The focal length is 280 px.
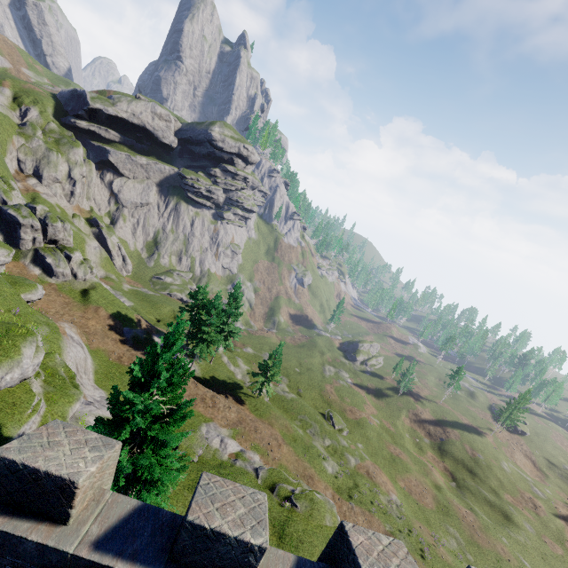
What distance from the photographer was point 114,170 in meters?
70.1

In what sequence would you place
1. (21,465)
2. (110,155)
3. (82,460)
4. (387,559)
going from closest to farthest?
1. (21,465)
2. (82,460)
3. (387,559)
4. (110,155)

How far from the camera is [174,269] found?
2938 inches

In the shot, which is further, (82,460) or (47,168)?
(47,168)

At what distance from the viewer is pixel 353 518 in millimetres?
32125

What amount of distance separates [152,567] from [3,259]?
35923mm

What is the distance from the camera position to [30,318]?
78.7ft

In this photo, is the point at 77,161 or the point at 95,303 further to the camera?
the point at 77,161

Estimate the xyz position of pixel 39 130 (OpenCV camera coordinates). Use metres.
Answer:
(-49.64, -31.26, 57.66)

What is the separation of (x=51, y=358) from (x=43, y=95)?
239ft

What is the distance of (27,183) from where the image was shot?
53.8 metres

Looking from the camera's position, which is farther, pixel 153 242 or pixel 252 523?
pixel 153 242

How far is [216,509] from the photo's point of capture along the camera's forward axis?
4.66m

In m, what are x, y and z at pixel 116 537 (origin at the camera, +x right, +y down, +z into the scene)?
(-2.68, 4.06, 4.55)

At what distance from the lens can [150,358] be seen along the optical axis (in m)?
12.3

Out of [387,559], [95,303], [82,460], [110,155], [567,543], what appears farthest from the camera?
[110,155]

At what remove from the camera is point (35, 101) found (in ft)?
202

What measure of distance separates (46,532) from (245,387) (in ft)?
142

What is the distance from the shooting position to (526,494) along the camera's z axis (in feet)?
182

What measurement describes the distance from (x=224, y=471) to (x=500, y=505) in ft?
182

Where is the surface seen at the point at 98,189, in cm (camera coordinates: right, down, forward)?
(-4423, -2249, 6756)

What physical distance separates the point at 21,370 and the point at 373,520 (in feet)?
124

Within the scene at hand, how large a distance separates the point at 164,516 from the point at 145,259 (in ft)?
246
